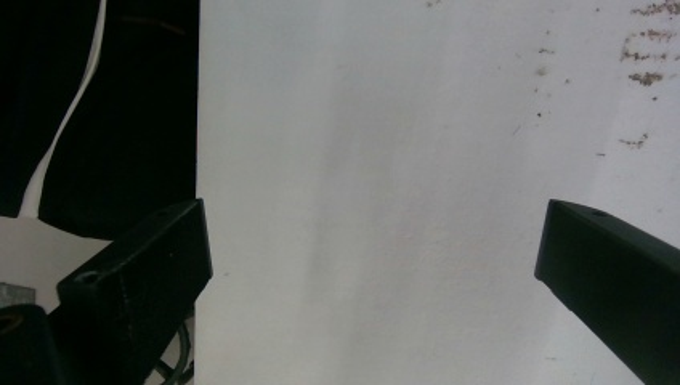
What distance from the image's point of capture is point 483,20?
17.8cm

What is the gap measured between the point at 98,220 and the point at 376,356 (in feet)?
0.783

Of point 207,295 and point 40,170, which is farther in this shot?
point 40,170

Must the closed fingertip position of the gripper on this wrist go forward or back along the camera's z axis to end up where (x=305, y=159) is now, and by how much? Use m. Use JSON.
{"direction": "forward", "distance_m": 0.082}

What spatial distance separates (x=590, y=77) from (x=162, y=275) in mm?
216

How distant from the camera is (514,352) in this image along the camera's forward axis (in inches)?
8.34

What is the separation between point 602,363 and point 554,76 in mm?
175

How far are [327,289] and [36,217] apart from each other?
25.0 centimetres

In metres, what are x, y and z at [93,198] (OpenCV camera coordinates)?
(-0.192, 0.004, 0.271)

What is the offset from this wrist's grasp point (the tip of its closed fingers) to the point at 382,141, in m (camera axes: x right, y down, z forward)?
(0.015, -0.036, 0.079)

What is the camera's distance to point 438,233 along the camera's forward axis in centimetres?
20.0

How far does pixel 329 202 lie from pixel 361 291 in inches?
2.24

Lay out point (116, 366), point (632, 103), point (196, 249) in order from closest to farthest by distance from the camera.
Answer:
point (116, 366) → point (196, 249) → point (632, 103)

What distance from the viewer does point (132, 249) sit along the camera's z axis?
6.7 cm

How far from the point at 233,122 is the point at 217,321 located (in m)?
0.122

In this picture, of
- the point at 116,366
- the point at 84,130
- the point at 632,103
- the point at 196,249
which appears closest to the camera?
the point at 116,366

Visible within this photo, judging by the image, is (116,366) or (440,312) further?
(440,312)

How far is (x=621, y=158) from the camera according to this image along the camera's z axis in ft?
0.618

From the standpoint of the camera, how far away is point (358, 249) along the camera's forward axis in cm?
20.3

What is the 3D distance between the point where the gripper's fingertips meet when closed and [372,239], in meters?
0.092

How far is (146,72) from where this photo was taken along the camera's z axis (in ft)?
0.841

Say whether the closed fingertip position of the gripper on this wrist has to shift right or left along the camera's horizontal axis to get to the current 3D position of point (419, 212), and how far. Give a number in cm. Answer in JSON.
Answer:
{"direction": "right", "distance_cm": 3.7}

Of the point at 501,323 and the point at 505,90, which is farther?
the point at 501,323

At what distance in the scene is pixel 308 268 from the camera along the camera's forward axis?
0.677ft

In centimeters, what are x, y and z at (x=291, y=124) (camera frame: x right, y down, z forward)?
(-2.6, -3.8, 19.1)

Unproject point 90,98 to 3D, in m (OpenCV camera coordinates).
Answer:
(-0.182, -0.070, 0.254)

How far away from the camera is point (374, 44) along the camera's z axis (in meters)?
0.182
